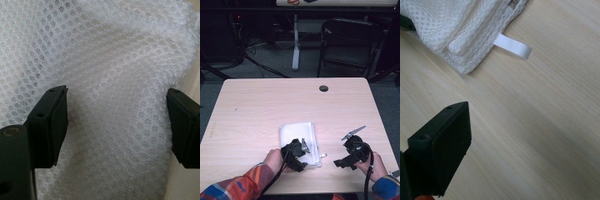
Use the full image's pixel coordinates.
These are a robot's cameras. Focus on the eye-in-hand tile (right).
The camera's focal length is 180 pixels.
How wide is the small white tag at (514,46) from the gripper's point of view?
0.4 inches
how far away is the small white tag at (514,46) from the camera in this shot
5.9 inches
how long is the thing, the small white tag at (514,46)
1.2 inches
